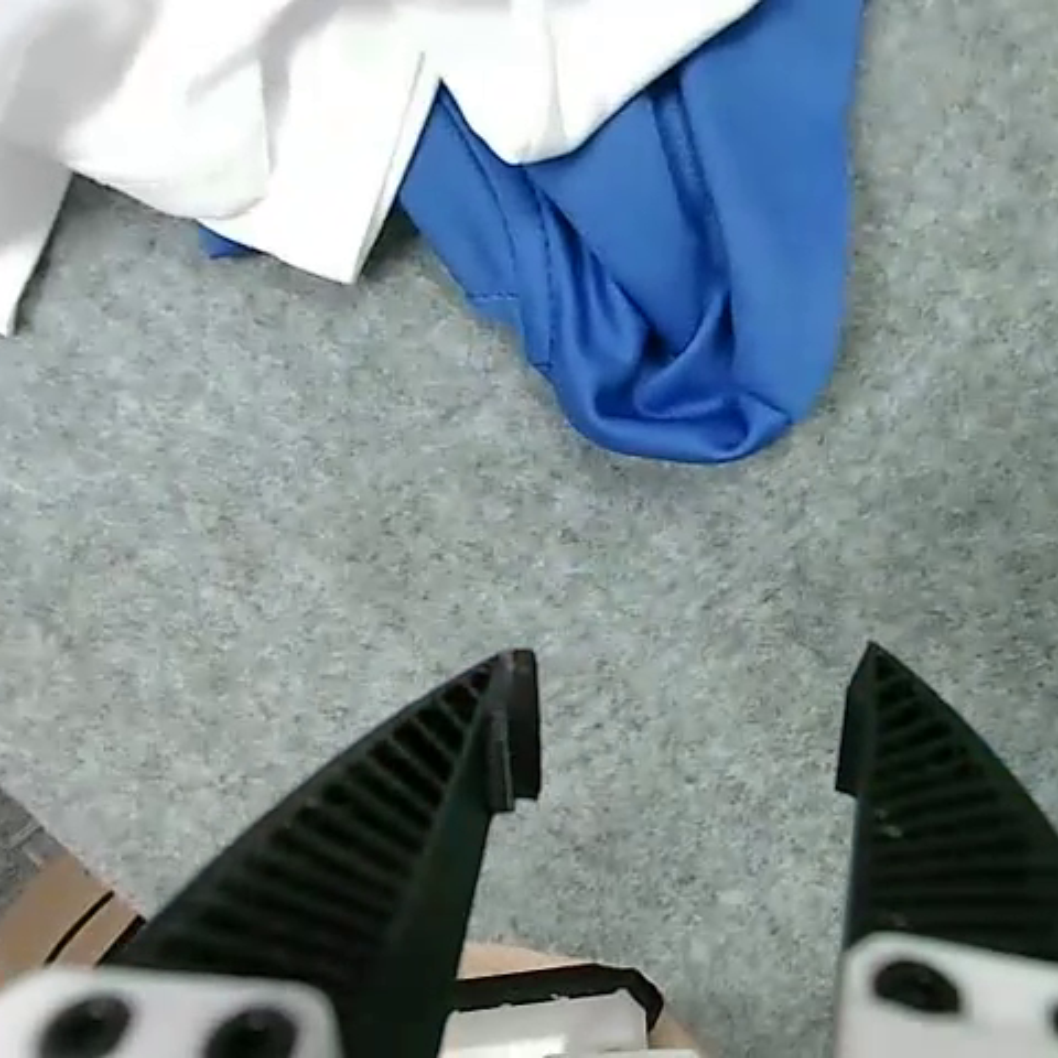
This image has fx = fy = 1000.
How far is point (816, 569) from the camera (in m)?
0.233
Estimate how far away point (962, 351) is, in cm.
21.8
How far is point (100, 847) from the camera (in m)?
0.262
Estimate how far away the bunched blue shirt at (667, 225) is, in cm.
20.3
